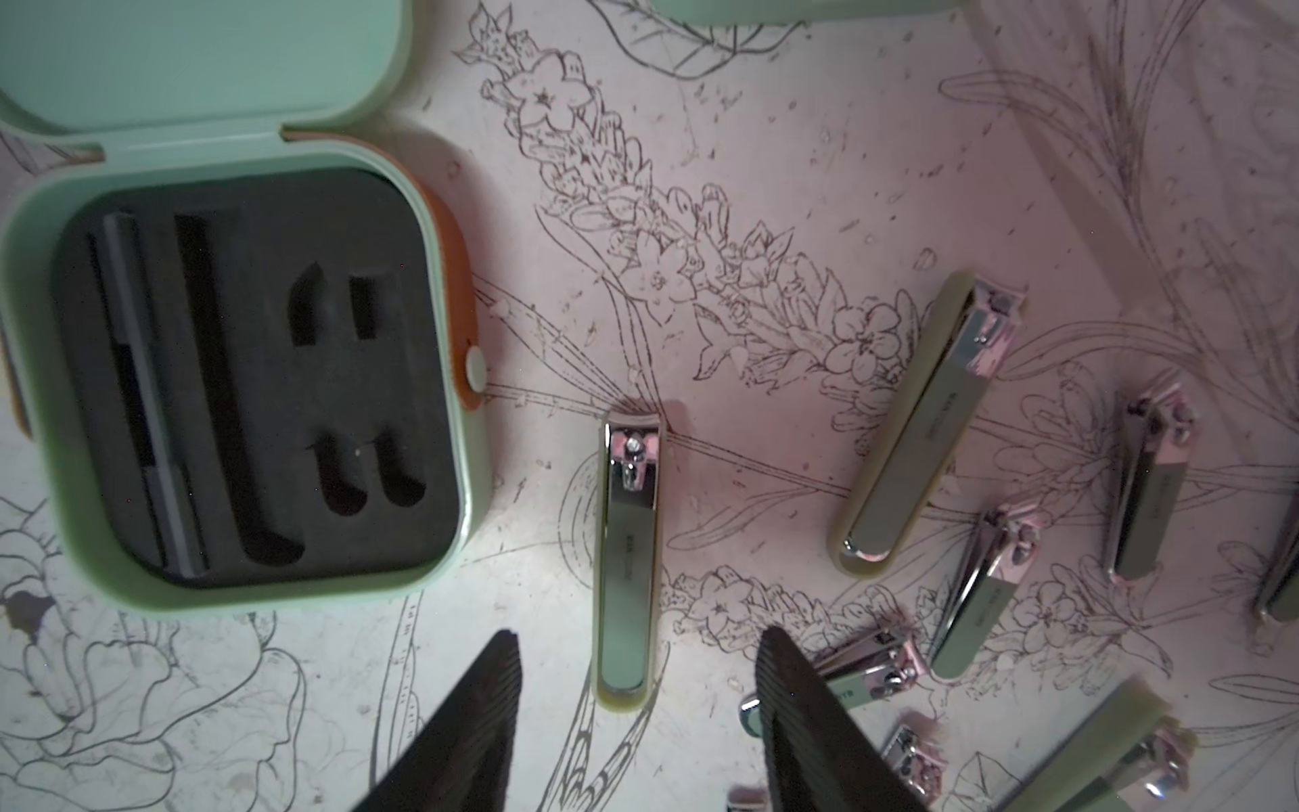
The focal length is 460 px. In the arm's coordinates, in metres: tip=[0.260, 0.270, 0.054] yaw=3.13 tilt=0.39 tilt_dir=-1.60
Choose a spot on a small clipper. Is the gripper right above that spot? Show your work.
Small clipper: pixel (971, 328)
Going straight down, the gripper lands at: (641, 575)
Error right in the picture ≈ 0.084 m
Error up in the picture ≈ 0.066 m
Picture right, in the arm's axes = (cos(yaw), sin(yaw)) = (cos(3.13), sin(3.13)) = (-1.000, 0.012)
Picture up, in the arm's axes = (-sin(yaw), cos(yaw)) = (-0.012, -1.000)
Move = error right × picture right + error up × picture up = 0.084 × (-1.000, 0.012) + 0.066 × (-0.012, -1.000) = (-0.085, -0.065) m
Target = tip + move = (0.260, 0.270) + (-0.085, -0.065) = (0.175, 0.205) m
Length of the move = √((-0.085)² + (-0.065)²) = 0.107 m
Lined up (within 0.02 m)? 0.107 ≥ 0.02, so no
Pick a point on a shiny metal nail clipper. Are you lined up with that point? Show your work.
Shiny metal nail clipper: pixel (624, 590)
Going straight down, the gripper lands at: (641, 575)
Error right in the picture ≈ -0.005 m
Error up in the picture ≈ -0.004 m
Picture right, in the arm's axes = (cos(yaw), sin(yaw)) = (cos(3.13), sin(3.13)) = (-1.000, 0.012)
Picture up, in the arm's axes = (-sin(yaw), cos(yaw)) = (-0.012, -1.000)
Move = error right × picture right + error up × picture up = -0.005 × (-1.000, 0.012) + (-0.004) × (-0.012, -1.000) = (0.005, 0.004) m
Target = tip + move = (0.260, 0.270) + (0.005, 0.004) = (0.265, 0.274) m
Length of the move = √(0.005² + 0.004²) = 0.006 m
Lined up (within 0.02 m)? 0.006 < 0.02, so yes
